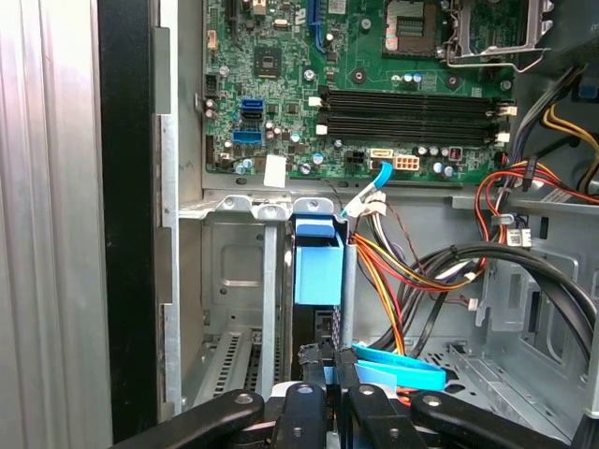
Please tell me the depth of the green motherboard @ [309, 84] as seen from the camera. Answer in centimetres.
29.5 centimetres

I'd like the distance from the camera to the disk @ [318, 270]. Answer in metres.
0.167 metres

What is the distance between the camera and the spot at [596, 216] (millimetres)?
216 millimetres

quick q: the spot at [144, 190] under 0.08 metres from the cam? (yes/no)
No

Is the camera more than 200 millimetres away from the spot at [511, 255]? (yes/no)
Yes

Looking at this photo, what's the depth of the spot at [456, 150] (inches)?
11.8 inches

